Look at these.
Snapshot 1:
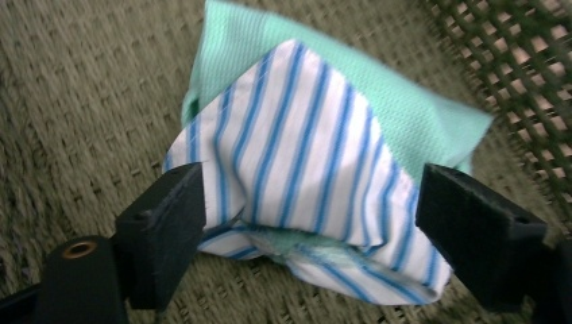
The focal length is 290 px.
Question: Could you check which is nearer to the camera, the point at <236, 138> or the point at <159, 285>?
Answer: The point at <159, 285> is nearer.

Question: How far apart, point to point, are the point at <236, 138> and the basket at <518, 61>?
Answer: Straight line: 16.0 cm.

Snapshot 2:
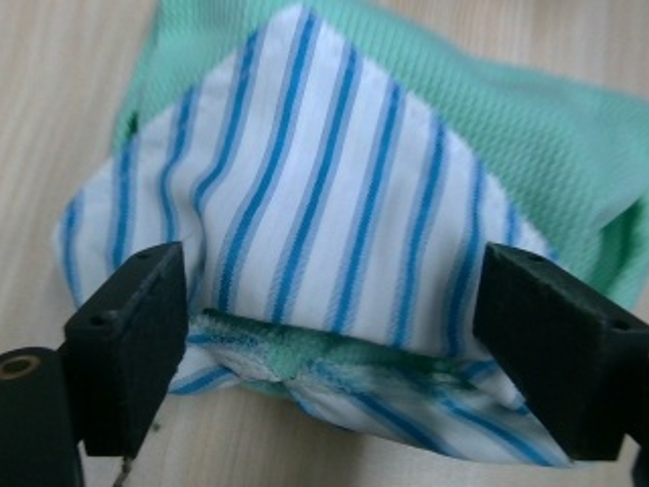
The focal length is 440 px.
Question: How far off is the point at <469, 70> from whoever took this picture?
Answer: Depth: 13.0 cm.

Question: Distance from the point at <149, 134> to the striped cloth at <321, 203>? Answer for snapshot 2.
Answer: Around 5.4 cm, point to point.

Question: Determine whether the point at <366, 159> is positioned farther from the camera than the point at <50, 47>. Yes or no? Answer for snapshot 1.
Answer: No.

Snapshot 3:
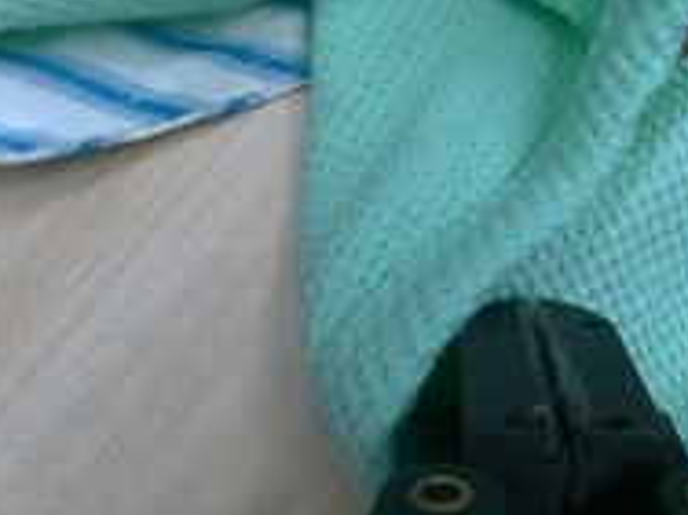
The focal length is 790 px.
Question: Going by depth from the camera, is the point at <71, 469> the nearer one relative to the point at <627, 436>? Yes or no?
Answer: No.

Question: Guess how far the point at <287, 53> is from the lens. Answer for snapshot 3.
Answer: Depth: 11.6 cm.

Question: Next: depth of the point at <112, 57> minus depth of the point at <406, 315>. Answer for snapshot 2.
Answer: Estimated 5.0 cm.

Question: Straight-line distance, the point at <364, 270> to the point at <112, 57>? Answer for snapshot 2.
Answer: It comes to 12.2 cm.

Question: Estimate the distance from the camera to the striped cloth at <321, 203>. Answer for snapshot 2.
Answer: The striped cloth at <321, 203> sits about 10.2 cm away.

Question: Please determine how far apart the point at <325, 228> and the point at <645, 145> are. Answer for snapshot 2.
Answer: 11.9 cm or so.

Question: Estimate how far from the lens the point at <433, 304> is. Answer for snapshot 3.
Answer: It's about 9.1 cm away.

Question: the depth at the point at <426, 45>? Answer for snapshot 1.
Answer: 19.7 cm.

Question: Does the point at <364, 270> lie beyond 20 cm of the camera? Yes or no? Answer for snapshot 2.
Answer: No.

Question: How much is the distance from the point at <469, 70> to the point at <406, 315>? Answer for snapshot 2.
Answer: Roughly 7.7 cm in a straight line.

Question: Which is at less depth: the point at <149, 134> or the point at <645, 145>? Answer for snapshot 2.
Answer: the point at <149, 134>

